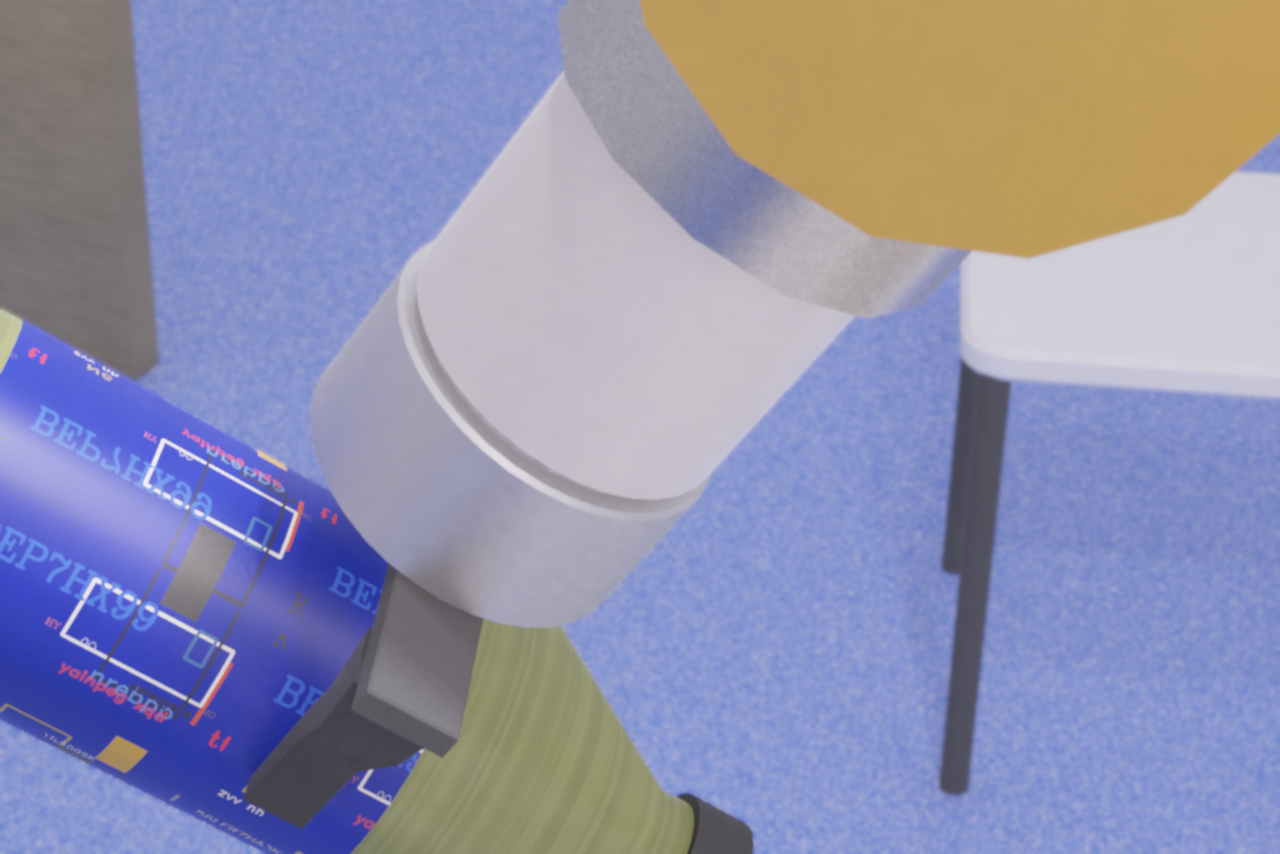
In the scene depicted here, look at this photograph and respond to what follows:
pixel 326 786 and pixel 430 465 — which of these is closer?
pixel 430 465

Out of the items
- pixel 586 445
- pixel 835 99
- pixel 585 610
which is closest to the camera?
pixel 835 99

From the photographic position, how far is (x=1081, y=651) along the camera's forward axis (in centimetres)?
252.2

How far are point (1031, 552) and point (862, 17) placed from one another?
2.394 meters

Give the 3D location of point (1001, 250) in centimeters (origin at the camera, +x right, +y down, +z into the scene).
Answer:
(4.8, -2.4, 33.9)

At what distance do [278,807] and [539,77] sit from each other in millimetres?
3465

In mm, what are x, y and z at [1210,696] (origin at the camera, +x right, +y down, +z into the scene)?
(554, 262, 2458)

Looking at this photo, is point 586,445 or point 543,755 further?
point 543,755

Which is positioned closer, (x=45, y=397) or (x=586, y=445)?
(x=586, y=445)

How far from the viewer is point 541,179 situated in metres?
0.391

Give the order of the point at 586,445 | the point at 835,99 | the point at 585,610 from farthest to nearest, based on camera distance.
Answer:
the point at 585,610 > the point at 586,445 > the point at 835,99

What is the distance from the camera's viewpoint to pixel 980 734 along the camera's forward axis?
2395 millimetres

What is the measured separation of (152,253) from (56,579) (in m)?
2.908

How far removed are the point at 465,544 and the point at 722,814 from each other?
11.4cm

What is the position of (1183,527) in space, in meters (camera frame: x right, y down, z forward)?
(0.588, 0.109, 2.736)

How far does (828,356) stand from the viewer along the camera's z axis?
306.9 cm

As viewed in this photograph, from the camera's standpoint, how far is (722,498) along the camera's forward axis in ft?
9.081

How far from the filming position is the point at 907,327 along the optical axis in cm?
314.3

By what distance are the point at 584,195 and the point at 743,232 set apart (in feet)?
0.096

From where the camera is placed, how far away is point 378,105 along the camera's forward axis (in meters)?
3.745

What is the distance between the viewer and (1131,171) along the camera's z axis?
1.080 ft

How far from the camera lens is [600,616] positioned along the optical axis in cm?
255.8

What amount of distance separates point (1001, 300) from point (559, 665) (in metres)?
1.731
